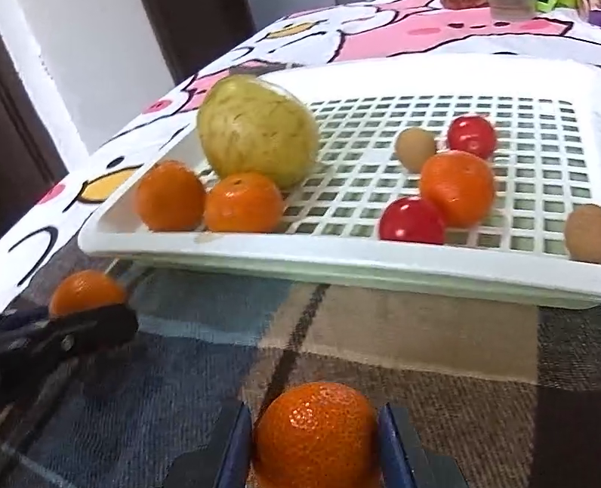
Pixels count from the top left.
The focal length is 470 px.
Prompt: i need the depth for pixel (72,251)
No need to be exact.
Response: Roughly 13 inches.

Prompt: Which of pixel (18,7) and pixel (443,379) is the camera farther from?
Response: Pixel (18,7).

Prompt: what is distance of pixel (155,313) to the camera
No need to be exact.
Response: Roughly 10 inches.

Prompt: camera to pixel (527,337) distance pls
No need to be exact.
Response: Roughly 7 inches.

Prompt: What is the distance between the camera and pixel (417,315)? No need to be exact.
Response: Roughly 8 inches.

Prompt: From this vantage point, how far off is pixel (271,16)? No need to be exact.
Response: Roughly 94 inches.

